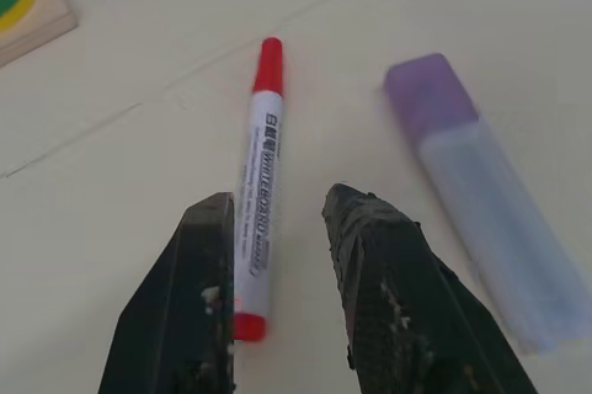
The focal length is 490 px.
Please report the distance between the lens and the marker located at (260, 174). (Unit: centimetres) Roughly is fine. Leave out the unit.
19
